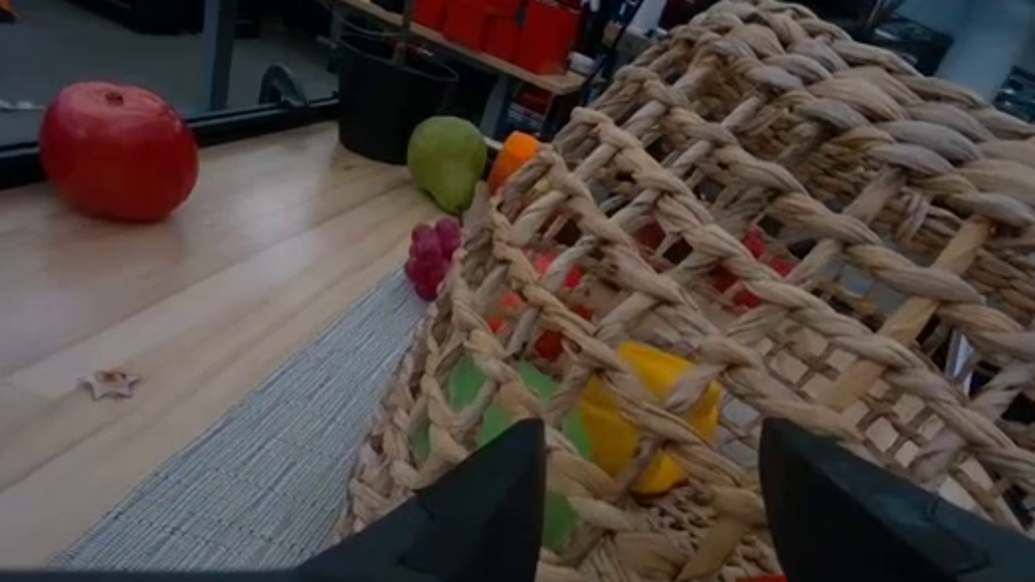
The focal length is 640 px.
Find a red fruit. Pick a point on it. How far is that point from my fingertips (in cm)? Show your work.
Where the fingertips would meet: at (663, 448), depth ≈ 11.0 cm
Red fruit: at (115, 137), depth ≈ 37.2 cm
Ahead = object depth − fingertip depth = 37.2 − 11.0 = 26.2 cm
Right of the fingertips ≈ -29.6 cm
Down from the fingertips ≈ -13.5 cm
Distance = √(ahead² + right² + down²) = √(26.2² + (-29.6)² + (-13.5)²) = 41.8 cm
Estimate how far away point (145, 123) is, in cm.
38.4
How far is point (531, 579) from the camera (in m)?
0.095
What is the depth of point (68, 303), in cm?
32.3
